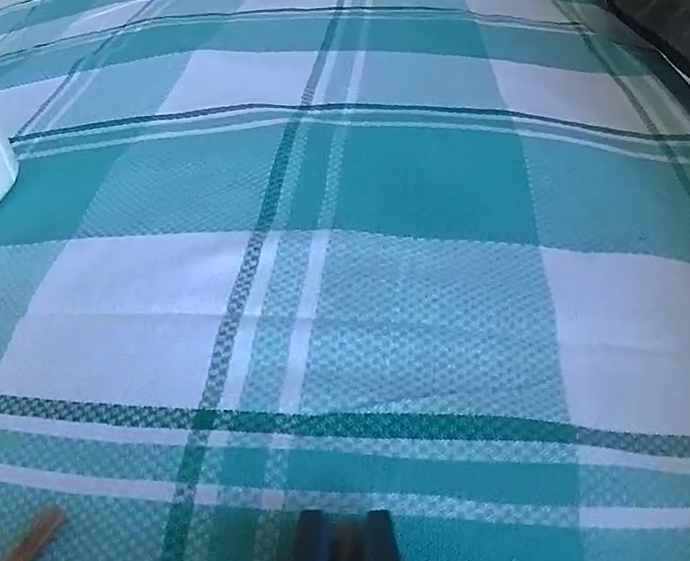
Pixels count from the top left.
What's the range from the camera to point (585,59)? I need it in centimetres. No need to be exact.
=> approximately 32 centimetres
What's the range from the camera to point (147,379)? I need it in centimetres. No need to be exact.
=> approximately 15 centimetres
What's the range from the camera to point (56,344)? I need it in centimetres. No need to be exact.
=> approximately 16 centimetres
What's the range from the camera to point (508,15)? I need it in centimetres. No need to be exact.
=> approximately 37 centimetres
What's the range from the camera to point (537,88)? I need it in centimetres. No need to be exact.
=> approximately 28 centimetres
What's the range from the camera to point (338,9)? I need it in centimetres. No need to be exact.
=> approximately 38 centimetres
